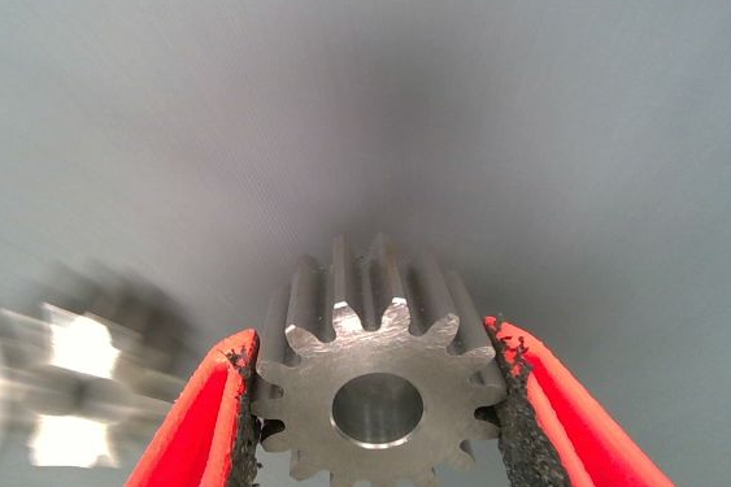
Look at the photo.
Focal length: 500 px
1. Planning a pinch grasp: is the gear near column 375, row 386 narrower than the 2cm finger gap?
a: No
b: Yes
a: No
